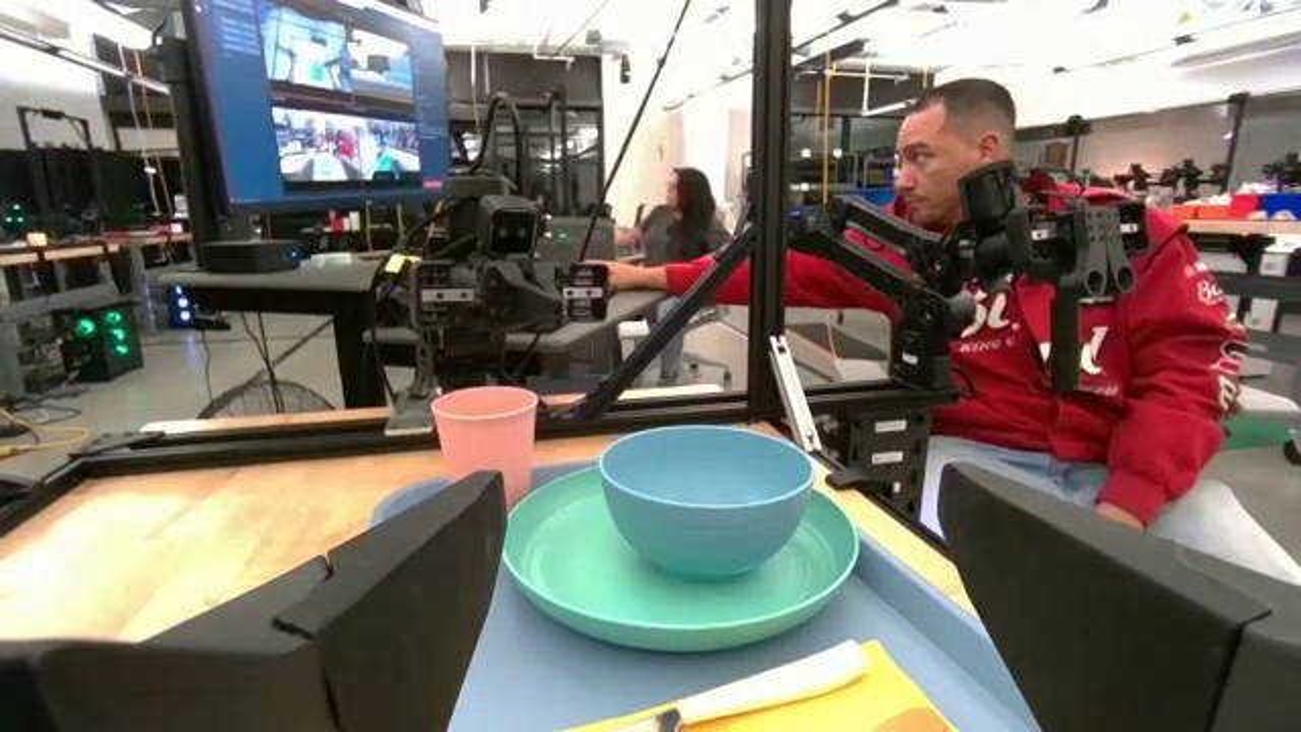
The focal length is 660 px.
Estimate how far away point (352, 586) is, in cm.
6.8
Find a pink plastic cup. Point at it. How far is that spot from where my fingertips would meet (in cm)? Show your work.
Where the fingertips would meet: pixel (717, 489), depth ≈ 11.0 cm
Pink plastic cup: pixel (484, 436), depth ≈ 50.0 cm
Ahead = object depth - fingertip depth = 50.0 - 11.0 = 39.0 cm
Right of the fingertips ≈ -14.0 cm
Down from the fingertips ≈ 2.8 cm
Total distance = √(ahead² + right² + down²) = √(39.0² + (-14.0)² + 2.8²) = 41.5 cm
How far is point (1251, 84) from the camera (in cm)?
433.9
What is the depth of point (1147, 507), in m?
0.755
